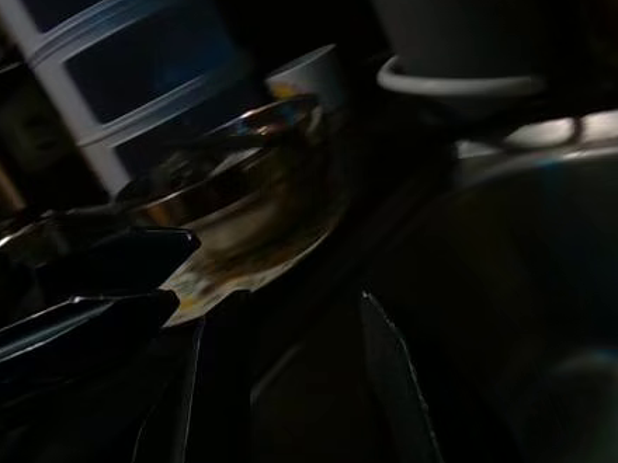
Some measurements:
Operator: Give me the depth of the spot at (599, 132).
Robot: 405 millimeters
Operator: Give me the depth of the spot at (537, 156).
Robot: 428 millimeters
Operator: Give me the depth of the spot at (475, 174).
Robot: 451 millimeters
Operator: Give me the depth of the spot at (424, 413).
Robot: 76 millimeters
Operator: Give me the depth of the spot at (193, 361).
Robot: 81 millimeters
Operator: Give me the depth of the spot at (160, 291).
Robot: 205 millimeters
